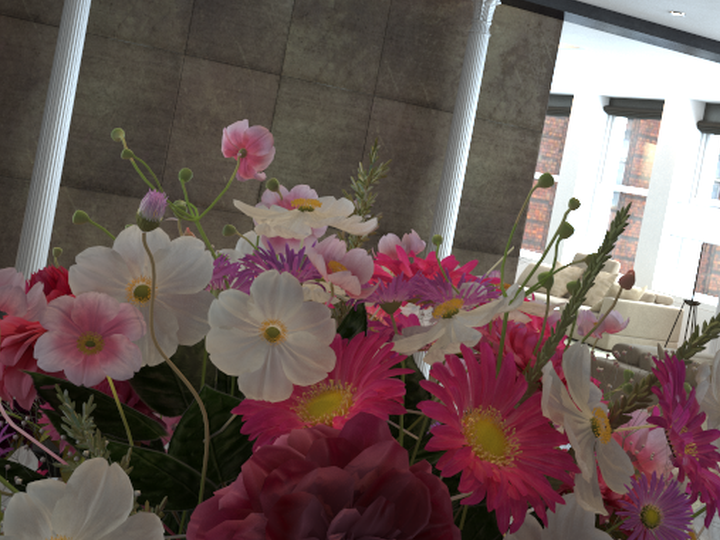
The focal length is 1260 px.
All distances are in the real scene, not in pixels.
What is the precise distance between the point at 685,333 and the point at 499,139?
5.71 metres

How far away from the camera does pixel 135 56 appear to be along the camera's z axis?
27.3ft

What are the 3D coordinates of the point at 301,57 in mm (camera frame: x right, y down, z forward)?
(-412, -1503, 8856)

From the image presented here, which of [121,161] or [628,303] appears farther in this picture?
[628,303]

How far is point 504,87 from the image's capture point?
31.7 ft

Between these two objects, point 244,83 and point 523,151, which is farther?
point 523,151

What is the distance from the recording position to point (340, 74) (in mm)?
9007

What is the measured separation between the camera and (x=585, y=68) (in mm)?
13781

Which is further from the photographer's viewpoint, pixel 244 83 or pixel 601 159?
pixel 601 159

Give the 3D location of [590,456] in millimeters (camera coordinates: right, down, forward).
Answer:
(92, 74, 504)

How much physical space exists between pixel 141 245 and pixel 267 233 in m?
0.06

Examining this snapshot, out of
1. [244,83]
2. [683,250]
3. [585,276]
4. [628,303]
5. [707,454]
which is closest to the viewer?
[585,276]

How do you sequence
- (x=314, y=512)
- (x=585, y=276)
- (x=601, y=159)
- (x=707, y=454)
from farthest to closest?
(x=601, y=159) > (x=707, y=454) > (x=585, y=276) > (x=314, y=512)

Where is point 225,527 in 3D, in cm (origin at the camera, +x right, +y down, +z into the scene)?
(-5, 9, 45)

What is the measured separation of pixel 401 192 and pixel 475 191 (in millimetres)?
653

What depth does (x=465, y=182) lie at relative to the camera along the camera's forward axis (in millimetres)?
9631

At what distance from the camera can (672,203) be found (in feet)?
49.2

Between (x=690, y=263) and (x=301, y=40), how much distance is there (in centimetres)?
770

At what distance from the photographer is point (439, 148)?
9476mm

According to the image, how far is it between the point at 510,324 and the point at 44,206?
7.59m

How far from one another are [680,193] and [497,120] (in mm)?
6044

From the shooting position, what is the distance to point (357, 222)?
0.59m

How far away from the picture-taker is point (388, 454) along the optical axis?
471 millimetres
